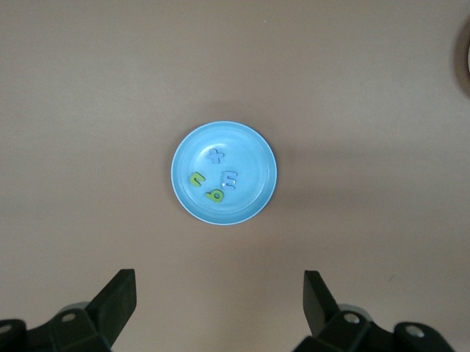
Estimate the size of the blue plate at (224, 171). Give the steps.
Real size ≈ 19.9 cm
Edges: (171, 173), (276, 173)
Size in pixels = 276 − 171 = 105 px
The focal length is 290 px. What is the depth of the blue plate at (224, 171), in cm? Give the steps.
Distance from the camera = focal length × real size ÷ size in pixels = 290 × 19.9 ÷ 105 = 55.0 cm
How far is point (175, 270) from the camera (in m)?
0.597
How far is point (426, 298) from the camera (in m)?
0.649
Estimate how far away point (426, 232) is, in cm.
61.9
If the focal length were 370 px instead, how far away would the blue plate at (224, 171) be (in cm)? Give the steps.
Distance from the camera = focal length × real size ÷ size in pixels = 370 × 19.9 ÷ 105 = 70.1 cm
